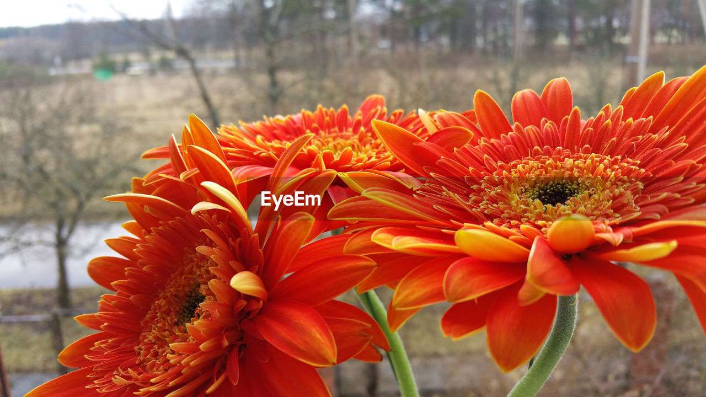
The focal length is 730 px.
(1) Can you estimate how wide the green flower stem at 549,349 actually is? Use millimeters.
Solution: Approx. 5 millimeters
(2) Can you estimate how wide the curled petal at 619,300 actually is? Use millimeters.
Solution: Approx. 11 millimeters
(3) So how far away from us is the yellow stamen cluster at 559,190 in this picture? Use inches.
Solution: Approx. 7.9 inches
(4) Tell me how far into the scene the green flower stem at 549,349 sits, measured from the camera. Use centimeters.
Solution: Approx. 18.0 centimeters
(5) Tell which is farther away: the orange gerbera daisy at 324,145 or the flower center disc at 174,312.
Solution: The orange gerbera daisy
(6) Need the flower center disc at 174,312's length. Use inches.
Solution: Approx. 1.4 inches
